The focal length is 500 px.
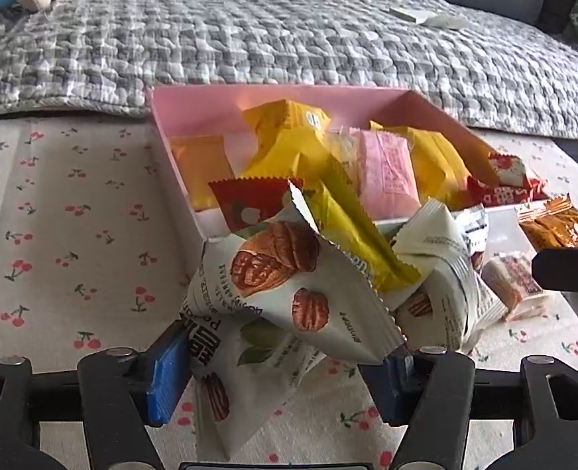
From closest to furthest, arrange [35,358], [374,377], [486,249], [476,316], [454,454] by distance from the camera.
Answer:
[454,454] → [374,377] → [35,358] → [476,316] → [486,249]

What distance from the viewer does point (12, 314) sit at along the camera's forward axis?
0.229 meters

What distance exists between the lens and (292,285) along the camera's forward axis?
128 mm

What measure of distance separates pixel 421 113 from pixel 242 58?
0.177 m

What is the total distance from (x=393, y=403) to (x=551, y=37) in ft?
3.917

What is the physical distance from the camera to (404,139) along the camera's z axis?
1.114 ft

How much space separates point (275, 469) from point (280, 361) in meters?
0.068

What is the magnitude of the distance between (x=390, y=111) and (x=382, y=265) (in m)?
0.278

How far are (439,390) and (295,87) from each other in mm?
358

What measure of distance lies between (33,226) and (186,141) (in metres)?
0.141

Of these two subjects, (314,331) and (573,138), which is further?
(573,138)

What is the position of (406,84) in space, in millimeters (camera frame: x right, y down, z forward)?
(122, -153, 483)

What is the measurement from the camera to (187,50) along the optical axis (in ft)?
1.432

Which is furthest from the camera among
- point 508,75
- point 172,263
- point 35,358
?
point 508,75

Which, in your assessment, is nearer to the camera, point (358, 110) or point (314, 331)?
point (314, 331)

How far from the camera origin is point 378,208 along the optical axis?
28.5 cm

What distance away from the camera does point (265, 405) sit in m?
0.132

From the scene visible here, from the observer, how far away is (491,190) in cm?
31.6

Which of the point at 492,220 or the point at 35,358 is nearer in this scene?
the point at 35,358

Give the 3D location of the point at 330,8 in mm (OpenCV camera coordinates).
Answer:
(55, -293, 594)

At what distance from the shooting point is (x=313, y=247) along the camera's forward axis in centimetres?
12.9

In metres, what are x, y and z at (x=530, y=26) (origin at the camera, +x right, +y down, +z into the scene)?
(0.584, -0.492, 1.011)

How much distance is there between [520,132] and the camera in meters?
0.528
